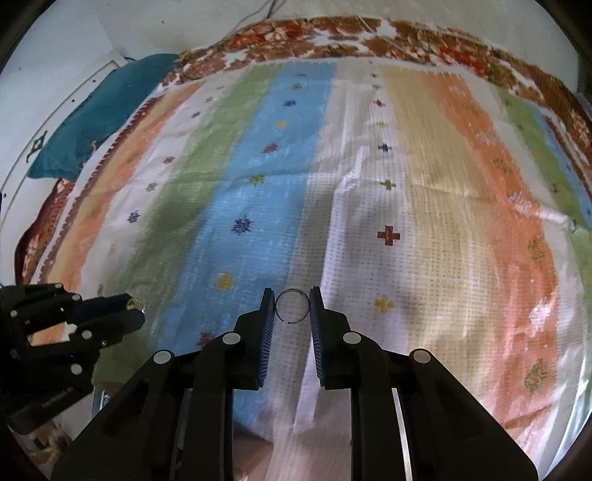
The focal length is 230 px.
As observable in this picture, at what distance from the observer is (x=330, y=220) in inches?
8.14

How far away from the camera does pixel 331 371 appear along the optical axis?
0.067 metres

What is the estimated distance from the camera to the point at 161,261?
22.7 cm

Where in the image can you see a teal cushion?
[110, 110]

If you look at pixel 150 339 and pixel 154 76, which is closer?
pixel 150 339

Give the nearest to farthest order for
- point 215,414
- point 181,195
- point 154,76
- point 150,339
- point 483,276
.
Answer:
point 215,414, point 483,276, point 150,339, point 181,195, point 154,76

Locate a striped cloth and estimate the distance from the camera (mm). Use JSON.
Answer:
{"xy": [370, 221], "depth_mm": 198}

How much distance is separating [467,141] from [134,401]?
1.293ft

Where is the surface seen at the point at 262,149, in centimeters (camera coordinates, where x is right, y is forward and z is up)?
(-4.3, 27.7, 12.1)

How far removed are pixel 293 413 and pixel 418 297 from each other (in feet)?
0.439

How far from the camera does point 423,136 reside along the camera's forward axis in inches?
9.42

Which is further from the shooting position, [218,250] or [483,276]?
[218,250]

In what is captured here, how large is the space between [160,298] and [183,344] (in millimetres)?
58

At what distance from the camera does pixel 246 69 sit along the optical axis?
1.486 feet

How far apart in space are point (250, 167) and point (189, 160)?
0.117 metres

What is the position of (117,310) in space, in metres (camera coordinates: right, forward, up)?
(-0.130, 0.124, -0.050)

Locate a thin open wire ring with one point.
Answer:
[292,306]

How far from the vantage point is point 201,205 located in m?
0.253

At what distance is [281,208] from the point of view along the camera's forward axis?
0.740ft

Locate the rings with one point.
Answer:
(136, 303)

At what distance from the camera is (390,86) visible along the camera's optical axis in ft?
1.022
